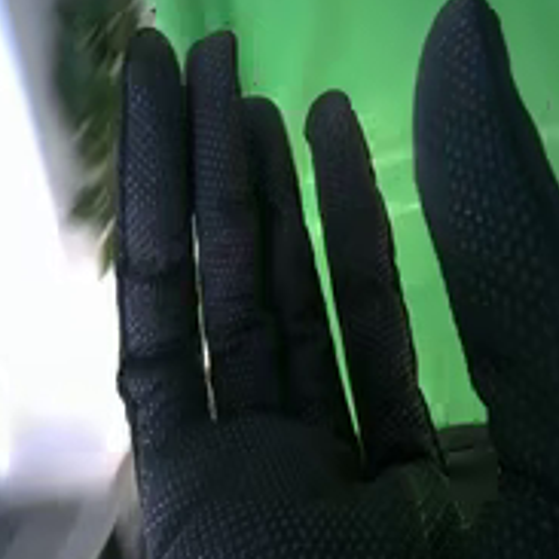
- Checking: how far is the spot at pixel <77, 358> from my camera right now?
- 271 cm
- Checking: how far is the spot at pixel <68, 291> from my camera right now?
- 260 cm
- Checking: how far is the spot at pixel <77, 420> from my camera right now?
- 283 cm
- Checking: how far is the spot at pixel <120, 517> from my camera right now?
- 297 cm
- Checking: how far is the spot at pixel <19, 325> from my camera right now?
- 273 cm
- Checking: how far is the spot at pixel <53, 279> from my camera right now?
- 260 cm
